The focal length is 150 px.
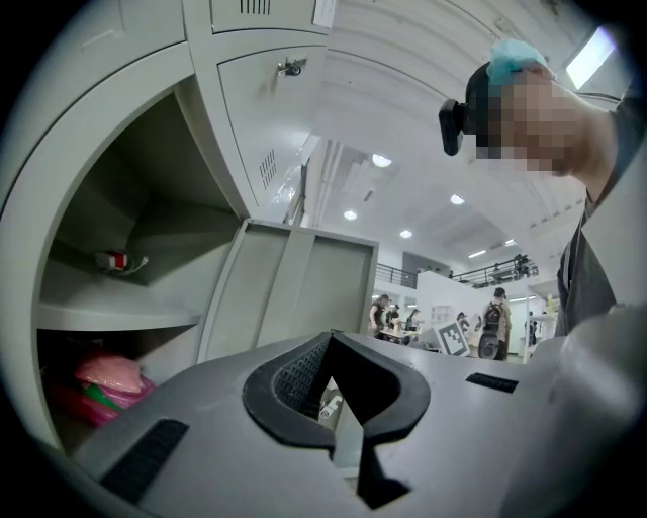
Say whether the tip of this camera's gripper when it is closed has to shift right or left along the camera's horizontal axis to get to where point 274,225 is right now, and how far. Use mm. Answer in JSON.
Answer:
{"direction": "left", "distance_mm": 113}

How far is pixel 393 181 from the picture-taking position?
3933 millimetres

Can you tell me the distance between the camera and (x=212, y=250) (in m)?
0.286

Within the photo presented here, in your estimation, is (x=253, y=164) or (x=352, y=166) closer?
(x=253, y=164)

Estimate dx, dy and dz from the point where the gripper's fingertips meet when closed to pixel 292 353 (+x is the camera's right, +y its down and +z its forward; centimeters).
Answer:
(-2.7, -0.4, -3.7)

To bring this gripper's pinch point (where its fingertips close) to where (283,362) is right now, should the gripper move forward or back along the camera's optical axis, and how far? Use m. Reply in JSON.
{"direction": "back", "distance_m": 0.047}

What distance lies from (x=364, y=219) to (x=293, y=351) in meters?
6.027

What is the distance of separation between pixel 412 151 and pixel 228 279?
1.725 meters

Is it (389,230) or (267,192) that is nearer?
(267,192)

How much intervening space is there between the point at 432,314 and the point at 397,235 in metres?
3.554

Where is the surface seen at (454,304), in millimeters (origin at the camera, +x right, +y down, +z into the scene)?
(4806, 1700, 4793)

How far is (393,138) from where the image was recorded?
1.130 m

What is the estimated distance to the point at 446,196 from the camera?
3.742 metres

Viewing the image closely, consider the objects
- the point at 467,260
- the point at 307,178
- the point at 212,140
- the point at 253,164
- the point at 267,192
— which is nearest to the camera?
the point at 212,140

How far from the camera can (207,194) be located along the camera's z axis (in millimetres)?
260

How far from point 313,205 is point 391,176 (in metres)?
2.860

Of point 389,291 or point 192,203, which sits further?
point 389,291

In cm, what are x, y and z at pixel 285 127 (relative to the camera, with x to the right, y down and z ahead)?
(-9.4, -28.7, 26.7)

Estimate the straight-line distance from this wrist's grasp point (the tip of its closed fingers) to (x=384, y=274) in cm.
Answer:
718.5

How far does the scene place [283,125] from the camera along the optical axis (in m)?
0.253

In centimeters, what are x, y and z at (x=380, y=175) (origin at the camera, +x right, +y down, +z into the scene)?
(146.3, -238.5, 390.2)

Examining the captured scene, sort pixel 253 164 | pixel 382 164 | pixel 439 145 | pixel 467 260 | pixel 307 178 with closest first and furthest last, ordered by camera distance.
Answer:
pixel 253 164 < pixel 439 145 < pixel 382 164 < pixel 307 178 < pixel 467 260

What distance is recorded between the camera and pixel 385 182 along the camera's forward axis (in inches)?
159.76

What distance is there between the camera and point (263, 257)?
27.6 centimetres

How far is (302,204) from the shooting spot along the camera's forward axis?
5276 mm

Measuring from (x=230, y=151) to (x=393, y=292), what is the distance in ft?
24.041

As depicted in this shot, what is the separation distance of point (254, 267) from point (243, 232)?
70 mm
